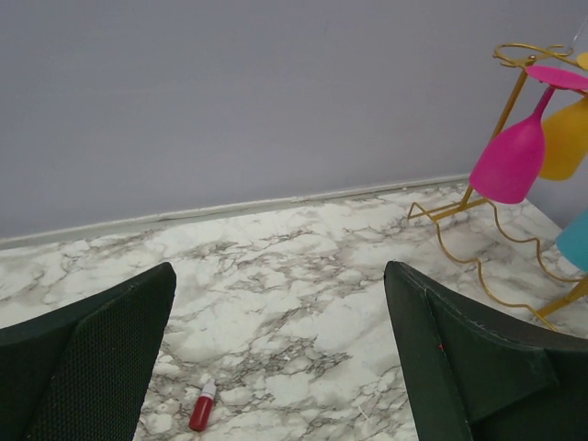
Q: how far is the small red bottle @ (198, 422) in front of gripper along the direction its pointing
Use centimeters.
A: 1.0 cm
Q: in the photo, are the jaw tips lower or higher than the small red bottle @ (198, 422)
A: higher
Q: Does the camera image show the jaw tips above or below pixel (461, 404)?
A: above
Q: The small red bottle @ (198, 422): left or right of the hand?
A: left
